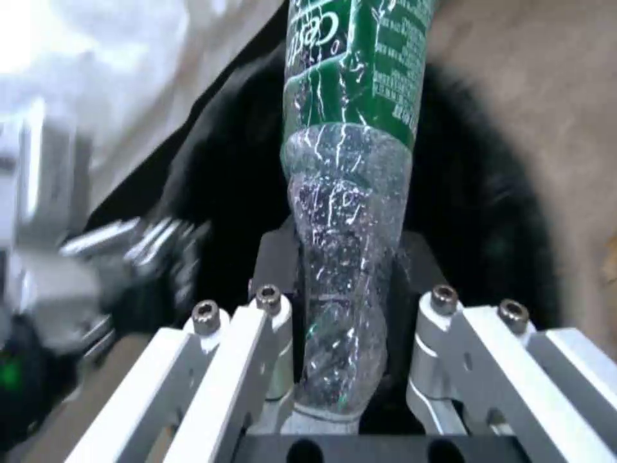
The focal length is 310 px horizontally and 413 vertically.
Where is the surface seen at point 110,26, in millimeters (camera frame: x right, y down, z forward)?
(-266, -207, 414)

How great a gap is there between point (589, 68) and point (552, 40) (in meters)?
0.12

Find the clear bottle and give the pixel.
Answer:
[344,257]

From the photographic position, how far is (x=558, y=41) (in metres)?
0.75

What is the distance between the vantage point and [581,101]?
0.64 m

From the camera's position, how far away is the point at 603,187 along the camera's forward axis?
21.02 inches

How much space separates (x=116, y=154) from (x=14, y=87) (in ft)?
0.40

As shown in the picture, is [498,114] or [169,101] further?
[498,114]

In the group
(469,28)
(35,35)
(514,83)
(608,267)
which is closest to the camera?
(35,35)

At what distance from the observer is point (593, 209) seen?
520 millimetres

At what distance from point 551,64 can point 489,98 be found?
15.0cm

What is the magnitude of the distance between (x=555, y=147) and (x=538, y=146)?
2.8 cm

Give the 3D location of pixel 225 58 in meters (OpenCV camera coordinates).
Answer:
(-0.150, -0.235, 0.563)

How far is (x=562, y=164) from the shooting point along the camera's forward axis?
22.84 inches

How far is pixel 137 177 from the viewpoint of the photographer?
0.53 meters

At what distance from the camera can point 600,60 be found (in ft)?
2.23

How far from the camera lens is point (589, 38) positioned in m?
0.72

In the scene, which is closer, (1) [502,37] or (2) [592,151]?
(2) [592,151]
